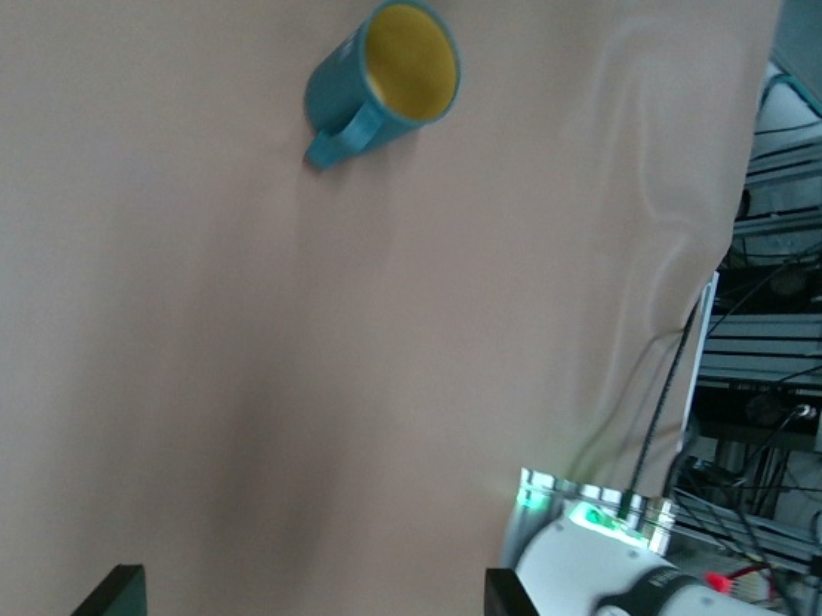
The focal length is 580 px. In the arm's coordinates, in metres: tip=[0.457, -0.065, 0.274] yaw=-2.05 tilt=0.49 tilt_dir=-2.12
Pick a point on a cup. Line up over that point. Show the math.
Cup: at (388, 82)
Spot straight below the gripper: (155, 411)
Error right in the image ~ 0.171 m
Error up in the image ~ 0.233 m
Image right, in the arm's axes = (cos(yaw), sin(yaw)) = (cos(-2.05), sin(-2.05)) = (-0.461, -0.887)
Image up, in the arm's axes = (-sin(yaw), cos(yaw)) = (0.887, -0.461)
Move = error right * image right + error up * image up = 0.171 * (-0.461, -0.887) + 0.233 * (0.887, -0.461) = (0.128, -0.259) m
New position = tip + move = (0.457, -0.065) + (0.128, -0.259) = (0.585, -0.324) m
Distance to move = sqrt(0.128**2 + (-0.259)**2) = 0.289 m
Lined up before the move (within 0.02 m)? 0.289 >= 0.02, so no
